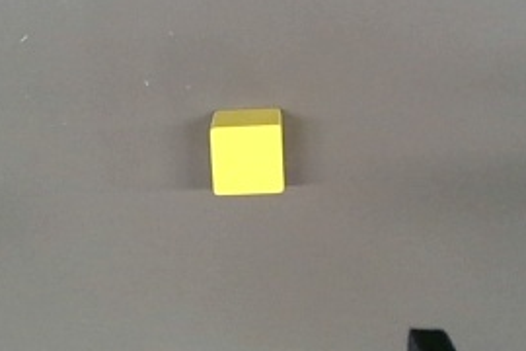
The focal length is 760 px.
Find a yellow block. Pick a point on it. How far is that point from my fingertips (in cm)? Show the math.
Where the fingertips would meet: pixel (192, 347), depth ≈ 16.4 cm
Yellow block: pixel (248, 156), depth ≈ 51.9 cm
Forward = object depth − fingertip depth = 51.9 − 16.4 = 35.5 cm
Right of the fingertips ≈ 1.5 cm
Down from the fingertips ≈ -0.2 cm
Total distance = √(forward² + right² + down²) = √(35.5² + 1.5² + (-0.2)²) = 35.5 cm
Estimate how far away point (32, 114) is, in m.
0.569
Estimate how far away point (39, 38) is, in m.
0.557
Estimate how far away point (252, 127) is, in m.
0.517
